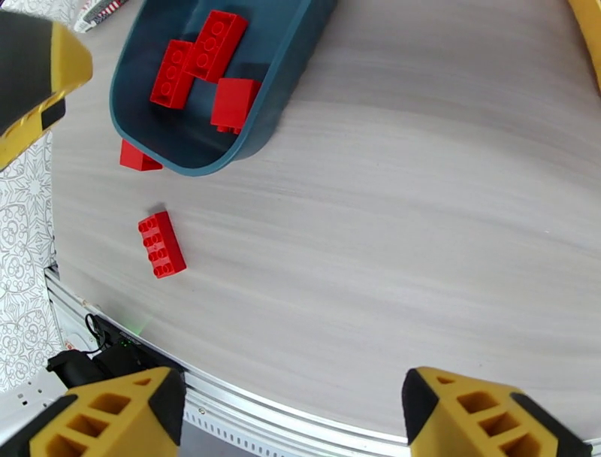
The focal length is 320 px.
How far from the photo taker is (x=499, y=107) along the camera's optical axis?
0.180m

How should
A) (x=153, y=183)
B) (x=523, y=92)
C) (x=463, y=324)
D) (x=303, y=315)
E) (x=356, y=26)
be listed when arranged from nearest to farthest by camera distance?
(x=523, y=92) → (x=356, y=26) → (x=463, y=324) → (x=303, y=315) → (x=153, y=183)

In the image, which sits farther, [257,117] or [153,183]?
[153,183]

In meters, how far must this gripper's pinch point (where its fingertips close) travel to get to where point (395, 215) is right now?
0.166

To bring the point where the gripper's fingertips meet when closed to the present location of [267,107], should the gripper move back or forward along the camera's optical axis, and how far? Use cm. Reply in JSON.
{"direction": "forward", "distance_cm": 10.5}

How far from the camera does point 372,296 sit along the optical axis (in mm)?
248

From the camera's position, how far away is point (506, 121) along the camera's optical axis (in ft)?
0.590

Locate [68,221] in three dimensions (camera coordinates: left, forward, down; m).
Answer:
(0.366, 0.399, -0.018)

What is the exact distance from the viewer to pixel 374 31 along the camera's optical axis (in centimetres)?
20.0

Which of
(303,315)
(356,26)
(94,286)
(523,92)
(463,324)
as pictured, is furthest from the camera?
(94,286)

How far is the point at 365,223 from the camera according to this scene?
0.780ft

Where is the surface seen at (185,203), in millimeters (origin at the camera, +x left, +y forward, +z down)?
(110, 297, -29)

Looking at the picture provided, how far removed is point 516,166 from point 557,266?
3.51 inches

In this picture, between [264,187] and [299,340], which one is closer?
[264,187]

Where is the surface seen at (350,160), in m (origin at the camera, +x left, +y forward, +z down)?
(-0.039, 0.231, -0.054)

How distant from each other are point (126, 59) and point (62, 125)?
0.873 ft

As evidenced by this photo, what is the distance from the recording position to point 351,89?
0.218m

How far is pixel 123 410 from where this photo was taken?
0.214 feet

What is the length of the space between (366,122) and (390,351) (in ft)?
0.618

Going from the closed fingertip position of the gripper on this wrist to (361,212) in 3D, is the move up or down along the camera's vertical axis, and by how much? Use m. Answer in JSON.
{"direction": "up", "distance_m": 0.064}

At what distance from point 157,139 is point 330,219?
16.2 centimetres

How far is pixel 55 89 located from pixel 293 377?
307 mm

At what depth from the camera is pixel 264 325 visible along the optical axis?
0.961 ft

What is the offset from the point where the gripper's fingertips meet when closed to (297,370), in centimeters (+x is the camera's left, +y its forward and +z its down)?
(0.3, 20.2, 8.7)

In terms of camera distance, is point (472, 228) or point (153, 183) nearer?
point (472, 228)

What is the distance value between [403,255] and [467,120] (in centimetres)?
11.4

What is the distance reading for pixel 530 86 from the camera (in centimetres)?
16.4
